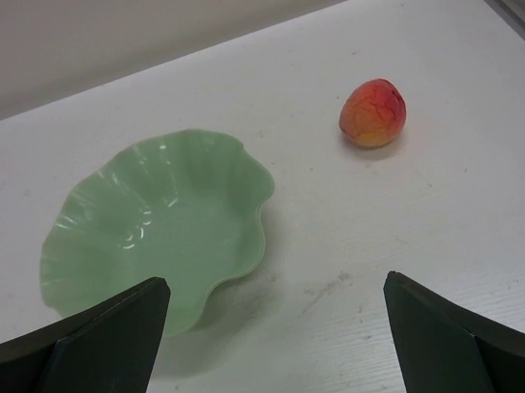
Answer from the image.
**Is the round red-orange peach @ [373, 116] wider than 3 centimeters across?
A: No B: Yes**
B

**quick one: does the round red-orange peach @ [373, 116] move right or left to get to the pale green scalloped fruit bowl @ [168, 211]?
A: right B: left**
B

**Pick up or down. In the frame, which way is the pale green scalloped fruit bowl @ [168, 211] from the round red-orange peach @ [373, 116]?
A: down B: up**
A

